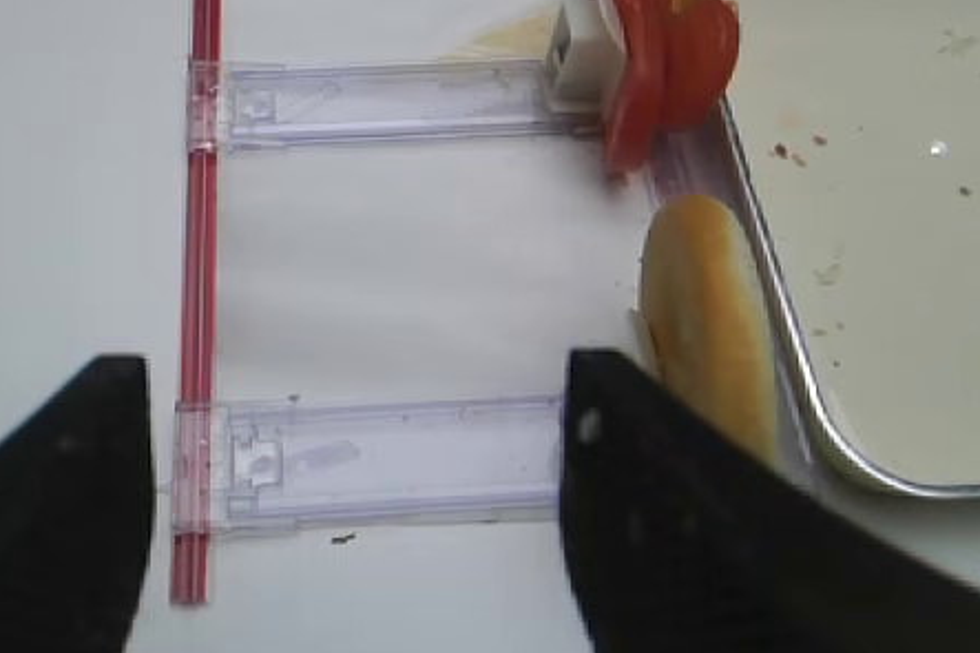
how far do the fingers have to go forward to get to the tray at pixel (x=892, y=91)
I need it in cm.
=> 28.7 cm
Identify whether the tray at pixel (x=892, y=91) is left or right of the gripper in the image.
=> Right
